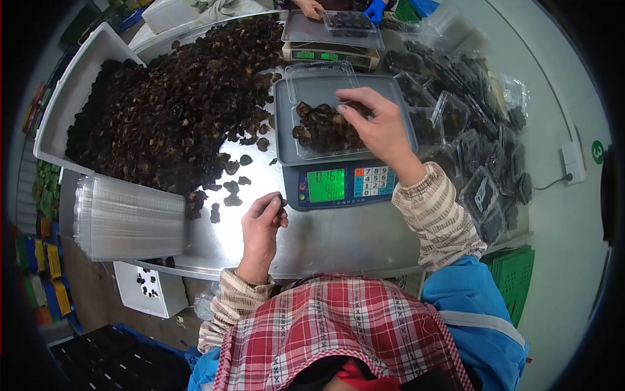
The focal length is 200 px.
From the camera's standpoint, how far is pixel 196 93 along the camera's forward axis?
0.496 meters

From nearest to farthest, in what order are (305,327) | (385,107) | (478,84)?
(305,327)
(385,107)
(478,84)

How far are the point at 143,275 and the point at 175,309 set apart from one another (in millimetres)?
509

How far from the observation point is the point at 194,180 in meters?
0.511

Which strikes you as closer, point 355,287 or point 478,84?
point 355,287

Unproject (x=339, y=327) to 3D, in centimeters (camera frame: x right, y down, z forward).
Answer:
(3.0, 14.0, 17.8)

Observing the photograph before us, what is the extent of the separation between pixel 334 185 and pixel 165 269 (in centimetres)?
57.0

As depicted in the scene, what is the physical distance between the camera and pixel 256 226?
0.322 m

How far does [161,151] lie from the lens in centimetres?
45.6

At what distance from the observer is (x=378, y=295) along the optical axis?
0.234m

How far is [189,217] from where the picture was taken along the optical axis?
1.736 feet

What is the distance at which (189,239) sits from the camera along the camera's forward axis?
523 mm

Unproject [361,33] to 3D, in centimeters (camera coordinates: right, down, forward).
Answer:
(17.0, -55.3, 49.7)

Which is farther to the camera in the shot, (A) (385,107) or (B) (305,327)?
(A) (385,107)

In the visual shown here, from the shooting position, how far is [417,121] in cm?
52.0

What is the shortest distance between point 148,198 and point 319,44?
2.229 ft

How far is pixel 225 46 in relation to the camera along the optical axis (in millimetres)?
526

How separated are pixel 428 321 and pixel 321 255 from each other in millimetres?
375

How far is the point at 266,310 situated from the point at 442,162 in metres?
0.646

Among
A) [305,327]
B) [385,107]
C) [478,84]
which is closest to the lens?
[305,327]

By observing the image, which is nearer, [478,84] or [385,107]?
[385,107]

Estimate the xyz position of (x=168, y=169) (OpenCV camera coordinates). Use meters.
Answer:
(-0.407, -0.075, 0.461)

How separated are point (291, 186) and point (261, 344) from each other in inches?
14.23
